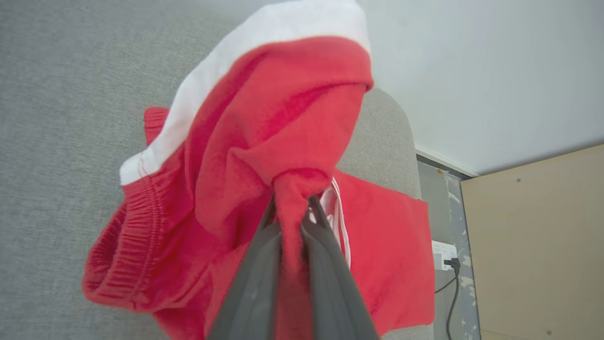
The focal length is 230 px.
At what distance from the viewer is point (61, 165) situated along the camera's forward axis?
127 millimetres

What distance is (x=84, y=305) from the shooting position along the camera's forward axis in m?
0.12

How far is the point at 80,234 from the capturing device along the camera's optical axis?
0.416 feet

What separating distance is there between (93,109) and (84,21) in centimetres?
7.0

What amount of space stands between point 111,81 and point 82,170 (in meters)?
0.06

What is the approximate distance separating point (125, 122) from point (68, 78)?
0.137 feet

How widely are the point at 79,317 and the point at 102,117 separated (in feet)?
0.39

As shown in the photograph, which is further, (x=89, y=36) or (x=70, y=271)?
(x=89, y=36)

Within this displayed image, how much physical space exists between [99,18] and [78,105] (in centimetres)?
7.5

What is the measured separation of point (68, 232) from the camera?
0.12m

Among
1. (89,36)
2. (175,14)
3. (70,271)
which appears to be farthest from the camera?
(175,14)

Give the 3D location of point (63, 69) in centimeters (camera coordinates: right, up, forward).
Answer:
(-15.3, 7.6, 13.6)

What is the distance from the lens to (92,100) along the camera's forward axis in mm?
142

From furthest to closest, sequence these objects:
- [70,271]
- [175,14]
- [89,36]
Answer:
[175,14], [89,36], [70,271]

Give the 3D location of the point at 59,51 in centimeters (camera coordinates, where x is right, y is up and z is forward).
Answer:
(-15.8, 8.9, 13.7)

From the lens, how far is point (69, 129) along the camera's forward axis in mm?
132

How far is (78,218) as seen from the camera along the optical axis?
0.13 m

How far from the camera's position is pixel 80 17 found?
5.88 inches

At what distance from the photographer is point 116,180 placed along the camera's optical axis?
0.465 feet

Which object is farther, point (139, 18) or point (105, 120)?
point (139, 18)

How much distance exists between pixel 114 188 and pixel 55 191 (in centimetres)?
2.9

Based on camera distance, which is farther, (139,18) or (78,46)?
(139,18)

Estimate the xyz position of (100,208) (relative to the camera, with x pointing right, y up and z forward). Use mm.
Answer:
(-122, -12, 134)
